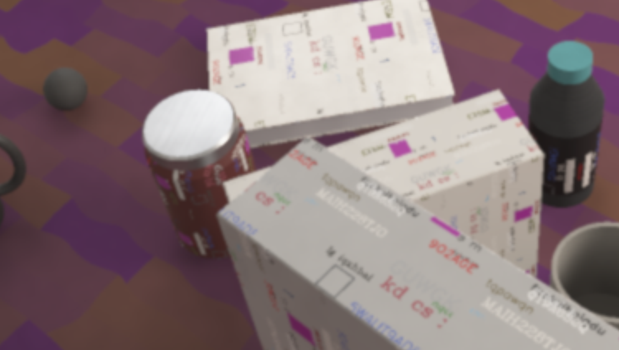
### distance from camera to the book near (330, 70)? [m]
0.840

### farther from camera: the jar near (197, 164) than the ball near (65, 89)? Yes or no?
no

### camera to point (218, 75) distance pls
[m]
0.857

### What's the extra depth of point (314, 113) beyond point (362, 164)? [m]
0.275

### How far does the camera sit from point (444, 38)? [m]
0.879

